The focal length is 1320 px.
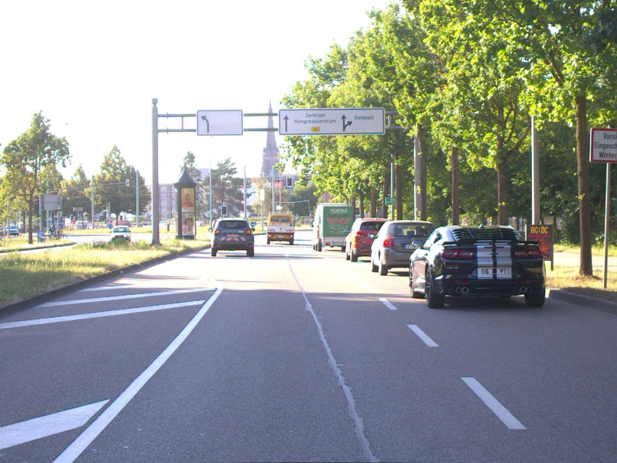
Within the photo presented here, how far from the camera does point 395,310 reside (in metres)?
21.1

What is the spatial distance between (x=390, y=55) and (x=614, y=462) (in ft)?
156

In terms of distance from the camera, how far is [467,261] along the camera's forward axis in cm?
2041

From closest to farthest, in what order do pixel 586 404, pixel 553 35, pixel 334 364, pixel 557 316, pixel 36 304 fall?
pixel 586 404 → pixel 334 364 → pixel 557 316 → pixel 36 304 → pixel 553 35

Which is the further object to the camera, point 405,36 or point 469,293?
point 405,36

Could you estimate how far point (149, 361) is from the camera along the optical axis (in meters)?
13.8

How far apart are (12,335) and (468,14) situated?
56.0 feet

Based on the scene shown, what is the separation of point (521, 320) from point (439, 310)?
2116 mm

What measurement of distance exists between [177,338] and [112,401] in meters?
5.51

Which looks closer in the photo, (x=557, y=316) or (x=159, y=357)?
(x=159, y=357)

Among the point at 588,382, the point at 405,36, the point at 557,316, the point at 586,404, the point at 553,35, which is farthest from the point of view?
the point at 405,36

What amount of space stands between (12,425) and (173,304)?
1309 centimetres

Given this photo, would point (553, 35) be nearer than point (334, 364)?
No

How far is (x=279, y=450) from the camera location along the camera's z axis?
28.4 ft

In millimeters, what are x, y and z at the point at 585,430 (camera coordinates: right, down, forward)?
(1983, 1416, 9469)

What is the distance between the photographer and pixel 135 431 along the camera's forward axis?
9.39 m

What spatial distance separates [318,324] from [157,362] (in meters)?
5.16

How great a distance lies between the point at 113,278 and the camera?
100ft

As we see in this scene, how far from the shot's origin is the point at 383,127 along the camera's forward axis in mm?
62147

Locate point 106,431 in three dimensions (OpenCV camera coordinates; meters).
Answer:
(-1.44, 1.41, 9.42)

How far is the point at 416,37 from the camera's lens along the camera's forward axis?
46930 mm

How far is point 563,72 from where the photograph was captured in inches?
1119

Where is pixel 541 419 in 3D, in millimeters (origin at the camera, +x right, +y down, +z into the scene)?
(1780, 1421, 10079)
